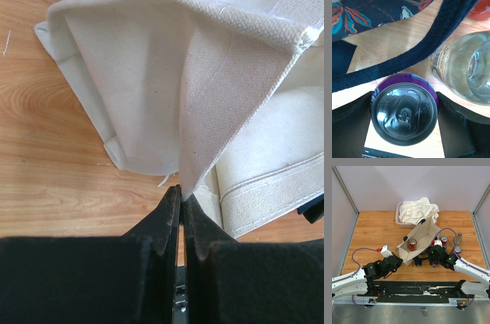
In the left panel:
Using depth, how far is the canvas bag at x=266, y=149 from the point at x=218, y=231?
0.11m
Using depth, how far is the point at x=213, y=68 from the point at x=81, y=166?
0.19m
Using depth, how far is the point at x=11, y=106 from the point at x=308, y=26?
0.23m
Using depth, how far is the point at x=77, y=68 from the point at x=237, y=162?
0.17m
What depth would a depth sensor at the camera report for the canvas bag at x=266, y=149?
0.17m
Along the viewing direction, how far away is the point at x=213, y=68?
0.10m
